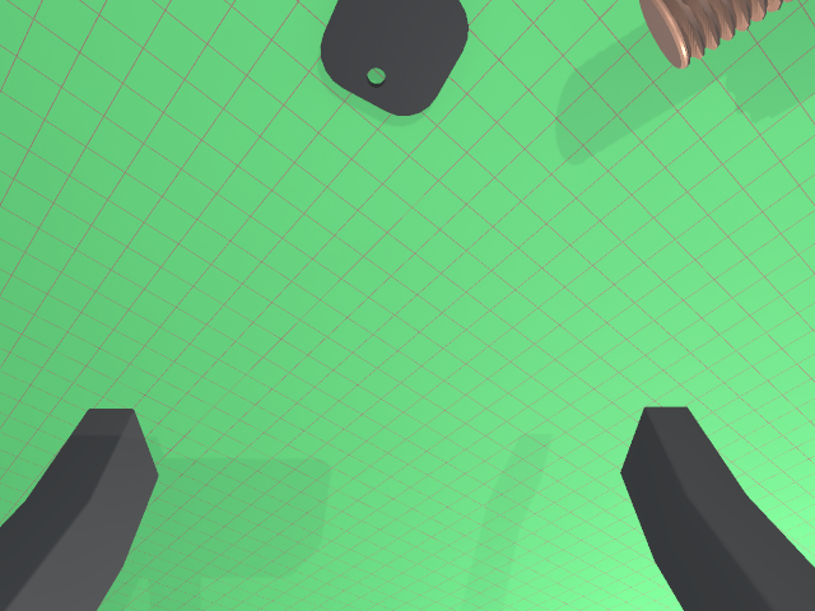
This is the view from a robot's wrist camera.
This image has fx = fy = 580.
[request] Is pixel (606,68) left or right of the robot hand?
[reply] Pretty sure it's right.
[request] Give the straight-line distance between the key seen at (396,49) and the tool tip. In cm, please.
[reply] Roughly 8.5 cm.
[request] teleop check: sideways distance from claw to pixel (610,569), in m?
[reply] From here, 0.092 m right.
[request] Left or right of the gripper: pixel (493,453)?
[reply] Right, I think.
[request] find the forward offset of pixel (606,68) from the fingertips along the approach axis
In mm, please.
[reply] That'd be 41 mm.
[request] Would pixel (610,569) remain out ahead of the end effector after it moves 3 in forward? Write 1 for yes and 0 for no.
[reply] 0
